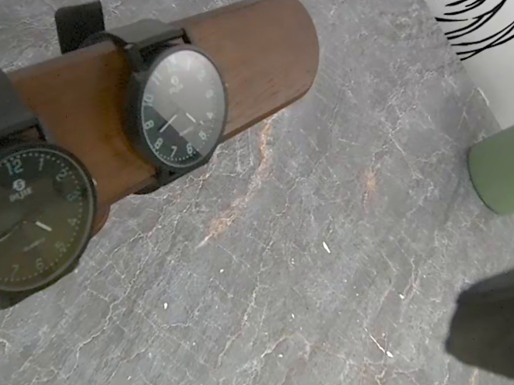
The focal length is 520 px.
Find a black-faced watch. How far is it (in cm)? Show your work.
Pixel: (175, 113)
Opposite edges: (137, 21), (199, 165)
Size in pixels = √((199 − 137)² + (165 − 21)²) = 157 px
Physical size ≈ 5.1 cm
Depth = focal length × physical size ÷ size in pixels = 520 × 5.1 ÷ 157 = 16.9 cm
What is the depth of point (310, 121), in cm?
44.6
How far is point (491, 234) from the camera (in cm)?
53.0
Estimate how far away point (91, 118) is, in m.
0.16
